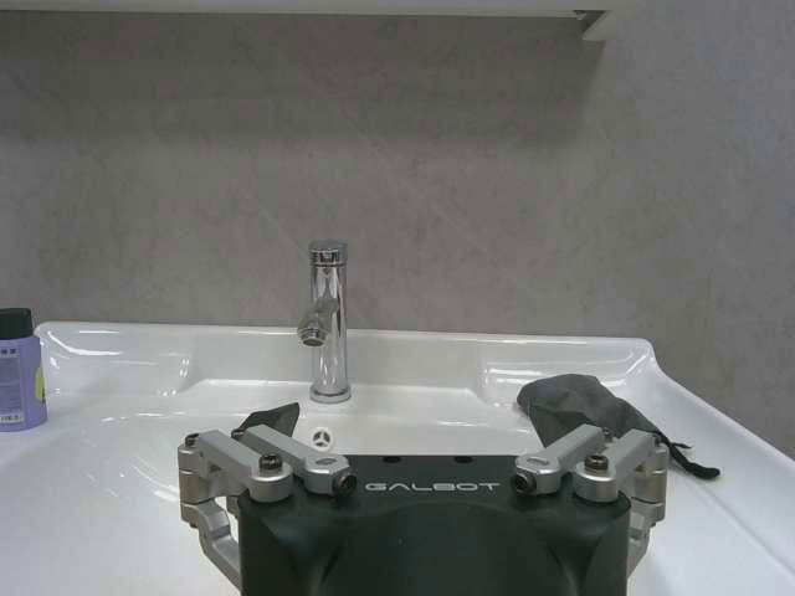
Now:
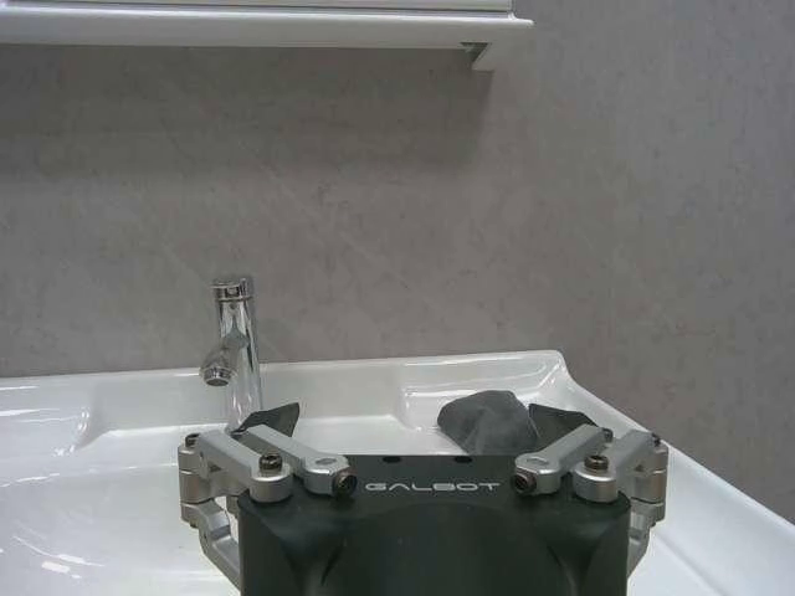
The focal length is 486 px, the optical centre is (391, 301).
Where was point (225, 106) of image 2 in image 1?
[328, 74]
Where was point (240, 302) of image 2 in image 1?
[334, 267]
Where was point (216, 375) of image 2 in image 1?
[313, 335]
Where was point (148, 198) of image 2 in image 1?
[251, 162]
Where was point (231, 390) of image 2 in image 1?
[320, 352]
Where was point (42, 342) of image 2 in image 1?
[150, 292]
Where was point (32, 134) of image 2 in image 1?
[152, 98]
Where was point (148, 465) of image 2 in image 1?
[241, 413]
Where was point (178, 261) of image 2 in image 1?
[274, 224]
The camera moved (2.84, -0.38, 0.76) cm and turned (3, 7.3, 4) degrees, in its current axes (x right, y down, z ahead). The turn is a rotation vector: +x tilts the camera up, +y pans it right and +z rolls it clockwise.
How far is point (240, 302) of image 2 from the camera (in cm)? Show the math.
Match in image 1: (334, 267)
Lens distortion: small
Without the rotation = (334, 267) rotated by (-3, -7.3, -4) degrees = (269, 298)
Parallax in x = 269 - 240 = 29 px
Pixels from centre = 269 - 391 = -122 px
Depth = (focal length * move right - pixels from centre * move ahead) / parallax = (486 * 2.84 - (-122) * 0.76) / 29 = (1380.24 - (-92.72)) / 29 = 1472.96 / 29 = 50.8 cm
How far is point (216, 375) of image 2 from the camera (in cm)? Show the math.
Match in image 1: (313, 335)
Lens distortion: small
Without the rotation = (313, 335) rotated by (-3, -7.3, -4) degrees = (251, 370)
Parallax in x = 251 - 216 = 35 px
Pixels from centre = 251 - 391 = -140 px
Depth = (focal length * move right - pixels from centre * move ahead) / parallax = (486 * 2.84 - (-140) * 0.76) / 35 = (1380.24 - (-106.4)) / 35 = 1486.64 / 35 = 42.5 cm
